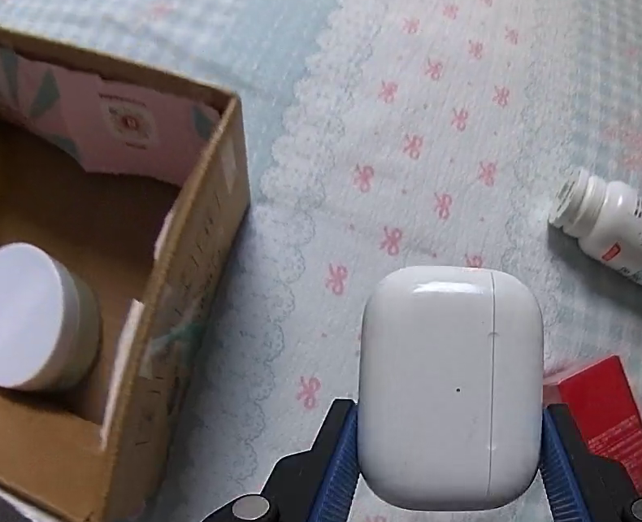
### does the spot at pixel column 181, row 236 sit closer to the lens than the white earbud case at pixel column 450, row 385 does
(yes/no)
no

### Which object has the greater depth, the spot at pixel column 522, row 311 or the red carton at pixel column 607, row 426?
red carton at pixel column 607, row 426

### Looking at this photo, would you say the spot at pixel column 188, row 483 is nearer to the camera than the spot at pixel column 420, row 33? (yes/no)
yes

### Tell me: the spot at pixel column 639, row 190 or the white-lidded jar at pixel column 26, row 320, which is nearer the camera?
white-lidded jar at pixel column 26, row 320

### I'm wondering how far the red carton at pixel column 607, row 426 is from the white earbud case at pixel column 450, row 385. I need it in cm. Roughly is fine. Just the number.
17

